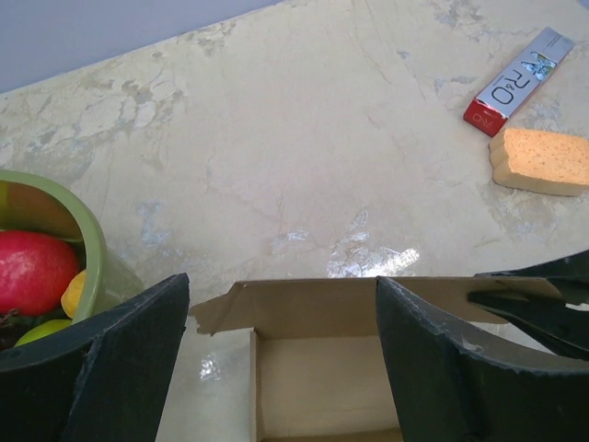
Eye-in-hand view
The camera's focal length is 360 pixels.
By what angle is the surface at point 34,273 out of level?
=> 37°
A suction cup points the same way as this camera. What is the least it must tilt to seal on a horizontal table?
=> 23°
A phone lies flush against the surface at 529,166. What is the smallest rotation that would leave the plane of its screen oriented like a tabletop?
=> 0°
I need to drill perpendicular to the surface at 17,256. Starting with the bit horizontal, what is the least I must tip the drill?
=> 72°
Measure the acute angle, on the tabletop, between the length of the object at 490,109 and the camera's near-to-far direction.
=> 41°
